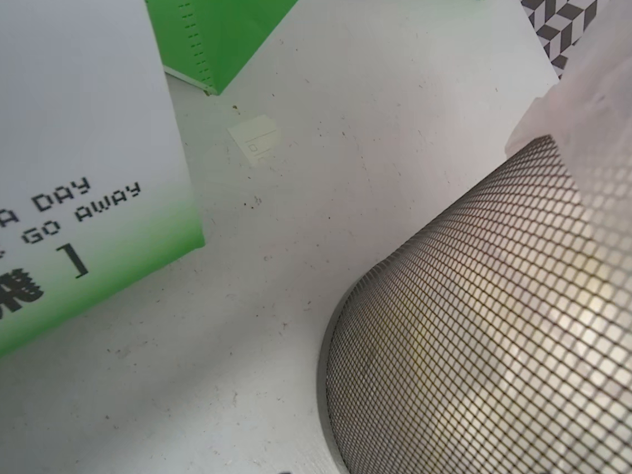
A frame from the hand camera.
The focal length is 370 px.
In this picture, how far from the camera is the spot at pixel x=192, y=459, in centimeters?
21.5 centimeters
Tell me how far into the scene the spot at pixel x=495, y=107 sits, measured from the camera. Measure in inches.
16.8 inches
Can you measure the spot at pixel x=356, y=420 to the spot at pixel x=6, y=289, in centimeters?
15.9 centimeters
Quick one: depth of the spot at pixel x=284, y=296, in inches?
10.4 inches
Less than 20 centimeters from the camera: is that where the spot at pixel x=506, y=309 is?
yep
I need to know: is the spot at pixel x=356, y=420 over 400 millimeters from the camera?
nope
